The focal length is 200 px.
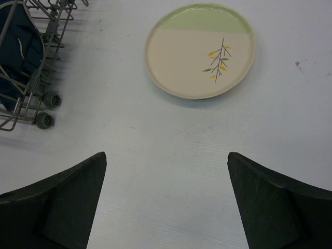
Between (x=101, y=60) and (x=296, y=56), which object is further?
(x=101, y=60)

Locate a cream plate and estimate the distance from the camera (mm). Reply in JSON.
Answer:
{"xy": [199, 49], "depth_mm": 405}

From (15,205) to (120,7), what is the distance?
0.520 meters

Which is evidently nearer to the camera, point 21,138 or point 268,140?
point 268,140

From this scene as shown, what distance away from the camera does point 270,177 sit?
0.311 feet

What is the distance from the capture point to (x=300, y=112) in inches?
14.16

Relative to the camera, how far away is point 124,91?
0.425 metres

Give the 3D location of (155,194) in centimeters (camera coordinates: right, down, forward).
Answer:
(-2.3, 12.4, 36.6)

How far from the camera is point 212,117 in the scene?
38.2cm

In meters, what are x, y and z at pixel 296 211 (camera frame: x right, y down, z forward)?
(0.045, 0.030, 0.070)

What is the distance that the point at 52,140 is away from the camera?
0.425 metres

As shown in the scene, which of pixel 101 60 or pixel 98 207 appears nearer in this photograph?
pixel 98 207

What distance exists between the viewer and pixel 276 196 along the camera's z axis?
0.083m

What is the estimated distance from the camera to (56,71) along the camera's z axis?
0.465 meters

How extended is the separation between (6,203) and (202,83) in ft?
1.158

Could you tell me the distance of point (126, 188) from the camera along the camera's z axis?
1.236 ft

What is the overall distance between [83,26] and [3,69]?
0.222 meters

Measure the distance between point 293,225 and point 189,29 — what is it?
16.59 inches
